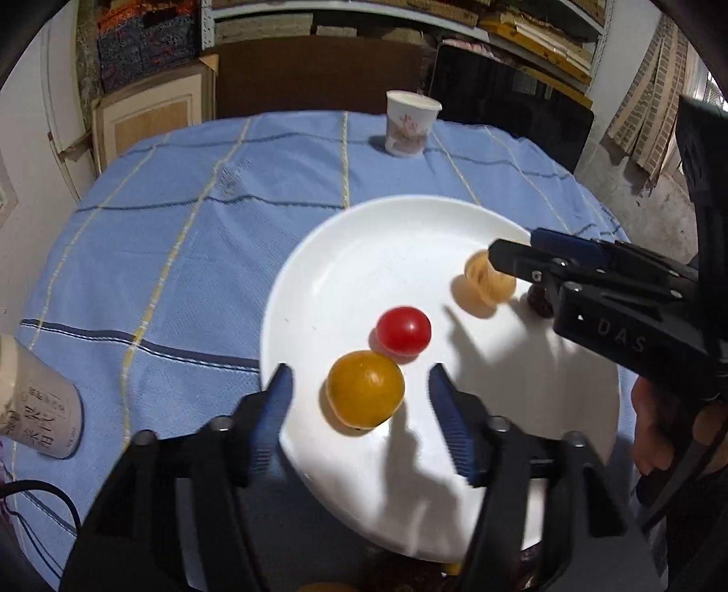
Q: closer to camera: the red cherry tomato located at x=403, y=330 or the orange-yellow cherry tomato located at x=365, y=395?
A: The orange-yellow cherry tomato is closest.
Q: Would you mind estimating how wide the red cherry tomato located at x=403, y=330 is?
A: It's about 3.3 centimetres across.
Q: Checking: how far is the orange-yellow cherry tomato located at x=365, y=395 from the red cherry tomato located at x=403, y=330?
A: Somewhere around 4.6 centimetres.
